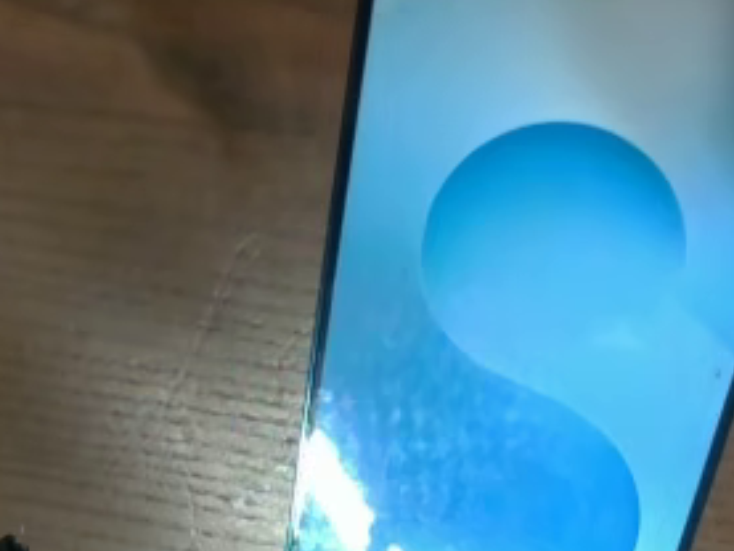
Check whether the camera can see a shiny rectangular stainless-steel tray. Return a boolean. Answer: false
In the actual world, the spot at pixel (189, 178) is how far from the spot at pixel (425, 520) in centimeters? Answer: 7.5 centimeters
How far from the camera would you say the phone at (573, 348) is in centimeters? Answer: 14.6 centimeters
